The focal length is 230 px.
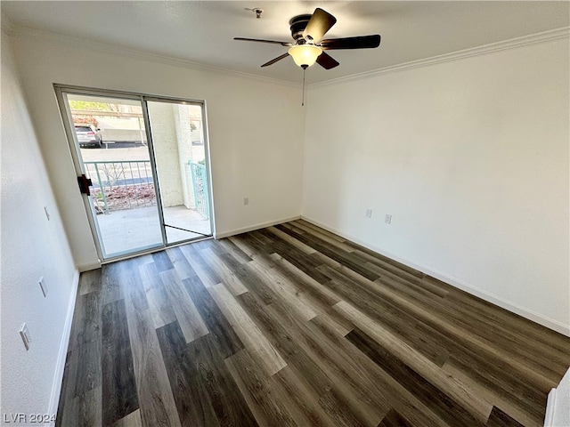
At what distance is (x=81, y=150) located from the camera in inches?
96.6

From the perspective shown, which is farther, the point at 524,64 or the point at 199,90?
the point at 199,90

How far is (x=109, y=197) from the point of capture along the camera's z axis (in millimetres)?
3809

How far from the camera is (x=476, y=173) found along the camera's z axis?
2232mm

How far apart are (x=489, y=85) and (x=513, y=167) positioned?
77 cm

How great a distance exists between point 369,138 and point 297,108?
4.63 ft

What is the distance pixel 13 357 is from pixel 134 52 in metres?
2.70

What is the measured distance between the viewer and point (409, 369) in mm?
1593

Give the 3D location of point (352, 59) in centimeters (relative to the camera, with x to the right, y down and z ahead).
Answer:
(72, -166, 242)

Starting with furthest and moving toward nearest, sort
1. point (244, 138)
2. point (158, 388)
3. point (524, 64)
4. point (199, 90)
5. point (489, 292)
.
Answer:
point (244, 138) → point (199, 90) → point (489, 292) → point (524, 64) → point (158, 388)

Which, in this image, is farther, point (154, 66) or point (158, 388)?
point (154, 66)

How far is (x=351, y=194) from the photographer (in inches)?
136

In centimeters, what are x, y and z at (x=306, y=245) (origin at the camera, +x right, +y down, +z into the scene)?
(32, 48, 335)

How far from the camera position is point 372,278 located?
262 centimetres

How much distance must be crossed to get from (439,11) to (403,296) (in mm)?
2381

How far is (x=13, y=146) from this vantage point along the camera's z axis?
1497mm

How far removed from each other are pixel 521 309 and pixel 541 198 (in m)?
1.05

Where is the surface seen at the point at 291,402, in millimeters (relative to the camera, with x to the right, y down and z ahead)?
(41, 1158, 1380)

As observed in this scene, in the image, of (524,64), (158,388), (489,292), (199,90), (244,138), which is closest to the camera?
(158,388)

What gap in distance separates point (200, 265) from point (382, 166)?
267 centimetres

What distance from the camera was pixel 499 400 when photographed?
4.65ft

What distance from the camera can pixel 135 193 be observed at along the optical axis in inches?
160
